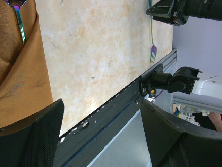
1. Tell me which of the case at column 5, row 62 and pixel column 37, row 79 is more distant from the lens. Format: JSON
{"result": "pixel column 37, row 79"}
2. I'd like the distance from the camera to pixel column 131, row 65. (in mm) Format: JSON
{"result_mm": 457}
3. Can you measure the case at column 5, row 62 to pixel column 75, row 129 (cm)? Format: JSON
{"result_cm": 19.0}
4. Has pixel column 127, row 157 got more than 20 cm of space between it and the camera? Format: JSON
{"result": true}
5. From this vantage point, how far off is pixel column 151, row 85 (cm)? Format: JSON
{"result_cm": 55.7}
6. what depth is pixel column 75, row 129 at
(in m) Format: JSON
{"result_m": 0.312}
